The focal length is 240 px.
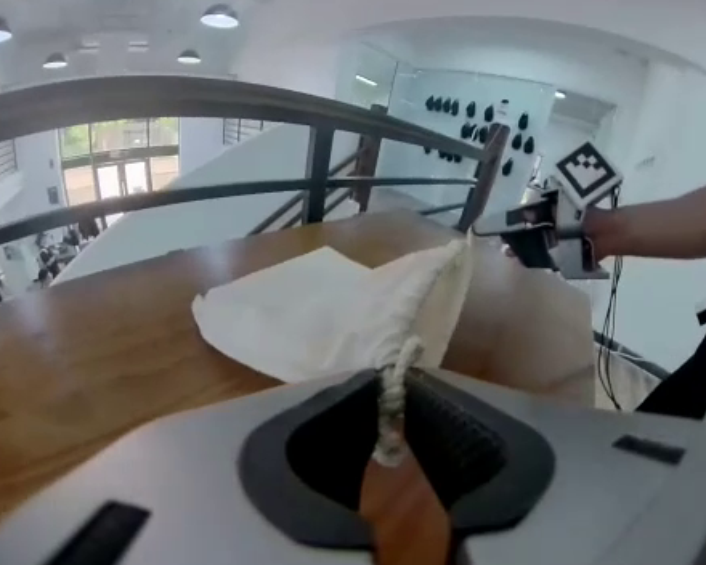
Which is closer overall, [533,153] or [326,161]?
[326,161]

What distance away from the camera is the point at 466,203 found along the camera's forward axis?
1613 millimetres

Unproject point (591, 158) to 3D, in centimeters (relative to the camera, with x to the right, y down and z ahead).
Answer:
(26.0, -13.2, 16.7)

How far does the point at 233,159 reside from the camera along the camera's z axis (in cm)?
170.3

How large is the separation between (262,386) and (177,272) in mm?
233

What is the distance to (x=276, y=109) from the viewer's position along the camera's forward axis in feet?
1.53

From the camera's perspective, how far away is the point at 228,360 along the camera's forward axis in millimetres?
235

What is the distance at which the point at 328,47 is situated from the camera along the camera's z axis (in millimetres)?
2486

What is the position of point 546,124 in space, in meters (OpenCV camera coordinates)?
(2.681, -2.191, 2.291)

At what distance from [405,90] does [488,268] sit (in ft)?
15.25

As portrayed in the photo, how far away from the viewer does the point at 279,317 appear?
270 millimetres

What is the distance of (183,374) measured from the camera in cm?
21.2

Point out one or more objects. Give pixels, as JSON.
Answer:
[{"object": "bag", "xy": [329, 308]}]

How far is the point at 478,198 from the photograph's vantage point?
165.5cm

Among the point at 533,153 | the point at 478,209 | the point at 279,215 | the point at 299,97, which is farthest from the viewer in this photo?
the point at 533,153

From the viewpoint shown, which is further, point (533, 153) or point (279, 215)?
point (533, 153)

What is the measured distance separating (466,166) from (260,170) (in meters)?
3.20

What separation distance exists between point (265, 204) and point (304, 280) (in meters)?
2.05
